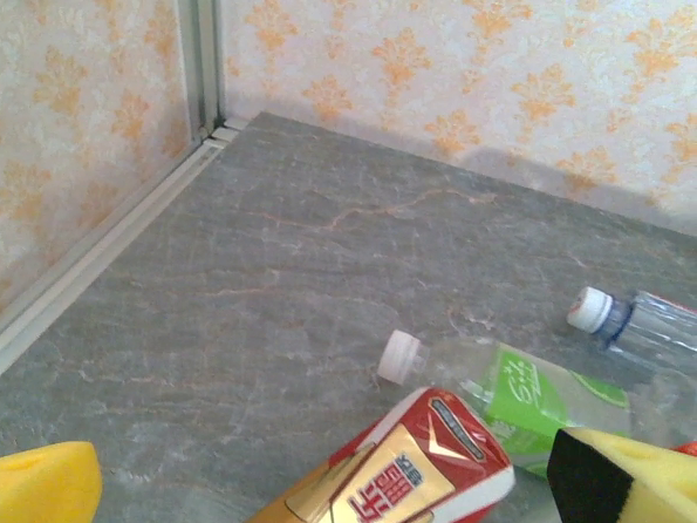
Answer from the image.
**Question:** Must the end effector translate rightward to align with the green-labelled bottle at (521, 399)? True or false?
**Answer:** true

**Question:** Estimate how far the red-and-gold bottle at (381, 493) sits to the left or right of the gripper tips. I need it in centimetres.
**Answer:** 2.7 cm right

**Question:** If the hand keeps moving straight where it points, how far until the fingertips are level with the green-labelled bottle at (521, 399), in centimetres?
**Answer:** approx. 13.4 cm

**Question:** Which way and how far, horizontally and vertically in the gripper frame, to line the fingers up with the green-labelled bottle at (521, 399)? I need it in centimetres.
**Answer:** 11.1 cm right, 9.8 cm down

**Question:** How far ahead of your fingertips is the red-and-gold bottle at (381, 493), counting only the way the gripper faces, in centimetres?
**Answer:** approx. 7.5 cm

